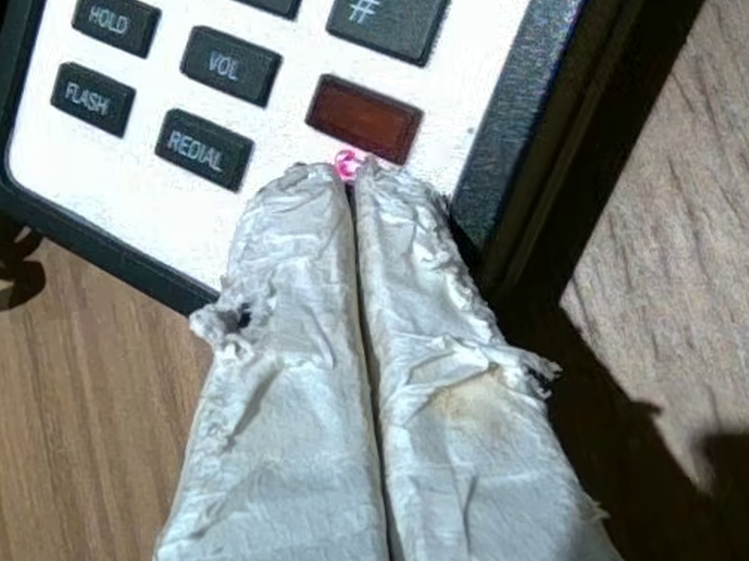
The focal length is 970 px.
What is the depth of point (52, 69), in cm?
15.2
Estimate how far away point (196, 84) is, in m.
0.139
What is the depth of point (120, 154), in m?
0.146
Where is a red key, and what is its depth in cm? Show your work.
Position in the image: (361, 120)
Endpoints: (314, 99), (414, 139)
Apparent size = √((414 - 314)² + (139 - 99)²) = 108 px
True size ≈ 1.5 cm
Distance = focal length × true size / apparent size = 970 × 1.5 / 108 = 13.5 cm
